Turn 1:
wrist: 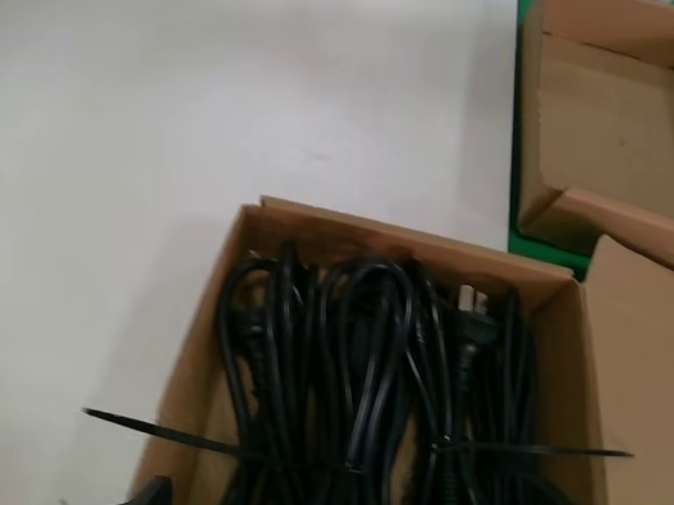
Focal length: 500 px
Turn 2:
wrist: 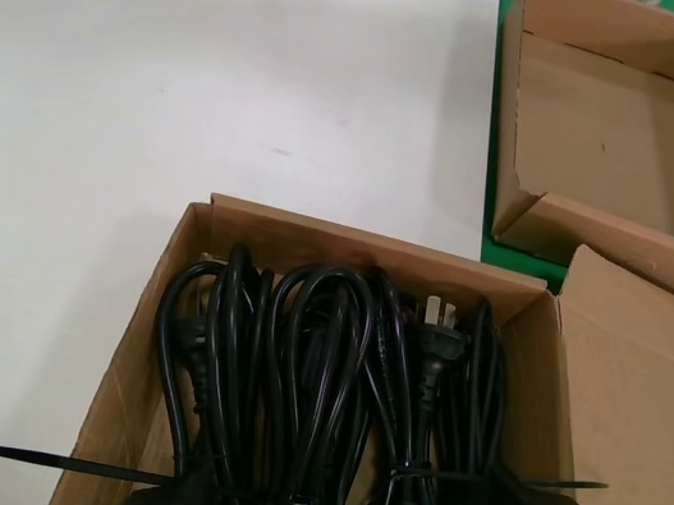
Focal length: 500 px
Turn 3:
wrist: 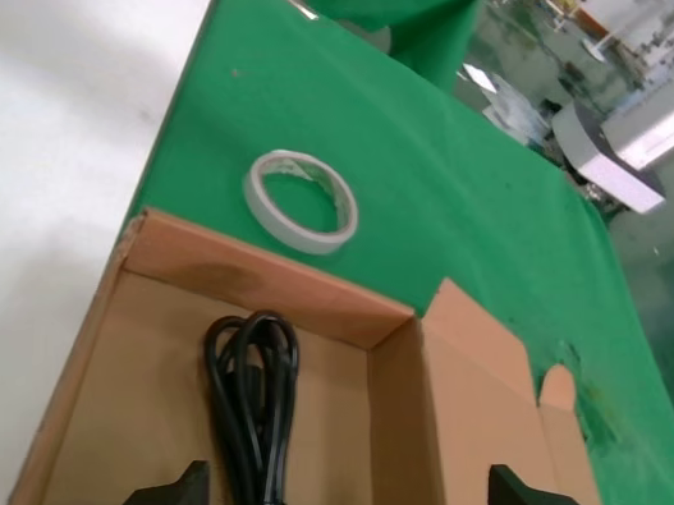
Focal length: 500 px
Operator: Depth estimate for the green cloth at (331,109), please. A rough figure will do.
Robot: around 51 cm
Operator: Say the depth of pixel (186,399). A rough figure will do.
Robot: around 26 cm
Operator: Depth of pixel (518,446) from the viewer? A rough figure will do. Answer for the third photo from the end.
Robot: around 24 cm
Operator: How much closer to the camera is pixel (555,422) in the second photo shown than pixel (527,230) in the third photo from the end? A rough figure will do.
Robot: 12 cm
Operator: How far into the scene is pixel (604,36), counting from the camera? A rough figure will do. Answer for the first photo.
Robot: around 47 cm
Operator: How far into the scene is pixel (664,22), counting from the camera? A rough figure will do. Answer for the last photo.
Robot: around 490 cm
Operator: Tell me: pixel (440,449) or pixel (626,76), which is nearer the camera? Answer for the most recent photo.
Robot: pixel (440,449)
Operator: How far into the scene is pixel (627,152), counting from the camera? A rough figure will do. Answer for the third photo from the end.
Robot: around 42 cm
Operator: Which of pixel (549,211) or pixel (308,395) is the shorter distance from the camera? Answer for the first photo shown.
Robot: pixel (308,395)
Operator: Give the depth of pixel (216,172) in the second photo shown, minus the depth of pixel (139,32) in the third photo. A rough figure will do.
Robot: -9 cm
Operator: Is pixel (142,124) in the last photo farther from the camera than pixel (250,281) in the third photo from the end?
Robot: yes
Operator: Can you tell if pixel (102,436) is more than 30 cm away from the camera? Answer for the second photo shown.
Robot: no
